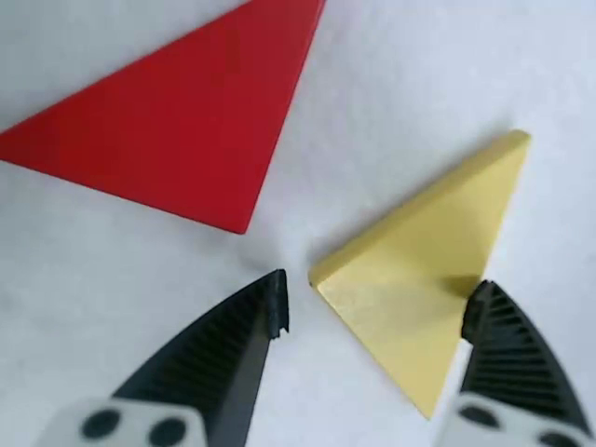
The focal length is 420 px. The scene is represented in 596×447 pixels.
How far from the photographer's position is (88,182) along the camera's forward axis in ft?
0.402

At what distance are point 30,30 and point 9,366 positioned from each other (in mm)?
119

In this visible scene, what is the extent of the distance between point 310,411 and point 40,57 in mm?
156

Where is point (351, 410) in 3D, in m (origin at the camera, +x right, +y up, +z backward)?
(0.019, -0.079, -0.180)

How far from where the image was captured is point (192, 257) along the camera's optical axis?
13.3 centimetres

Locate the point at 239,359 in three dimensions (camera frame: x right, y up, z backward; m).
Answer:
(-0.015, -0.030, -0.094)

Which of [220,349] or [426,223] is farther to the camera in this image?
[426,223]

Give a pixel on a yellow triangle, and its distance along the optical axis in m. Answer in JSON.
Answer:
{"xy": [419, 297], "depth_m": 0.153}

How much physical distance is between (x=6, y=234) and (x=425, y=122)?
134mm

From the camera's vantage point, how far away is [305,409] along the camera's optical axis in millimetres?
177

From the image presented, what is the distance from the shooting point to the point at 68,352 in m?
0.150

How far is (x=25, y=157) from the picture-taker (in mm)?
118

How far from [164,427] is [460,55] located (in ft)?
0.396

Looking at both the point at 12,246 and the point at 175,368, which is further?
the point at 12,246

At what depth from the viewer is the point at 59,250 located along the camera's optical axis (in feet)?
0.433

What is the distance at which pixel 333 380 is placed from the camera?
17.1 cm

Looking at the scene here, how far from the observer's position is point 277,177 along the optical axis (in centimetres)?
13.4

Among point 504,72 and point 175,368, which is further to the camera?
point 504,72
